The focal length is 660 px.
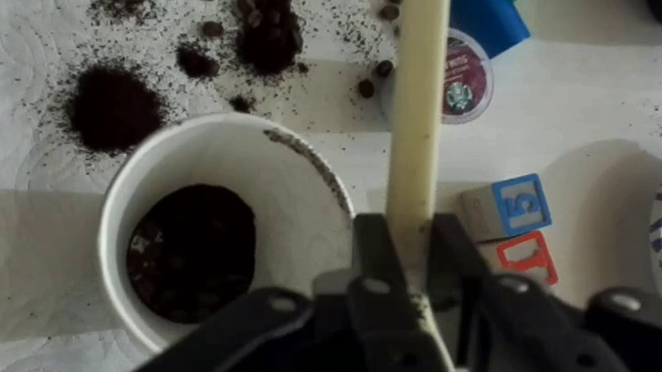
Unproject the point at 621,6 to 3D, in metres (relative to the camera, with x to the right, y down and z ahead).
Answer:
(0.184, -0.114, 0.440)

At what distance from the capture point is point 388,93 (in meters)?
0.364

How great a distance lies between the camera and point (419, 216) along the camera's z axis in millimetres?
162

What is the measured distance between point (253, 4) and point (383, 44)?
3.03 inches

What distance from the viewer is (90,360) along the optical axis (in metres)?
0.295

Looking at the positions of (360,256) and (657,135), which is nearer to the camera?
(360,256)

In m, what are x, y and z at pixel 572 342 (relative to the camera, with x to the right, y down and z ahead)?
(0.037, 0.024, 0.104)

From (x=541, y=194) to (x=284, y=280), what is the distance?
0.157 meters

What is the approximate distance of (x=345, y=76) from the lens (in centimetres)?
36.4

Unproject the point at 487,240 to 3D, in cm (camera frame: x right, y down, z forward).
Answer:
(8.3, 2.9, 36.2)

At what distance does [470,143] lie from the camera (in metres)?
0.386

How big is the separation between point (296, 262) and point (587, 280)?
0.209 metres

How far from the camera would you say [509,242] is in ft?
1.145

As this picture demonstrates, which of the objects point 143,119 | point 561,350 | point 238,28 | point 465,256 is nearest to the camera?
point 561,350

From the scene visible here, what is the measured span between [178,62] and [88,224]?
0.306ft

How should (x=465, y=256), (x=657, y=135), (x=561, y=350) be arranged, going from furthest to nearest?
(x=657, y=135) → (x=465, y=256) → (x=561, y=350)

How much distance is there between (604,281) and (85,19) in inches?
12.76

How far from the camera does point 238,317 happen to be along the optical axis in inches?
4.56

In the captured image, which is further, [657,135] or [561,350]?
[657,135]

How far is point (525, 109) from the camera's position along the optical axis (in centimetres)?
40.2

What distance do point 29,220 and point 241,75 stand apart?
0.415 ft

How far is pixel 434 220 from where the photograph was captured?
0.165 metres

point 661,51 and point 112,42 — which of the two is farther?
point 661,51
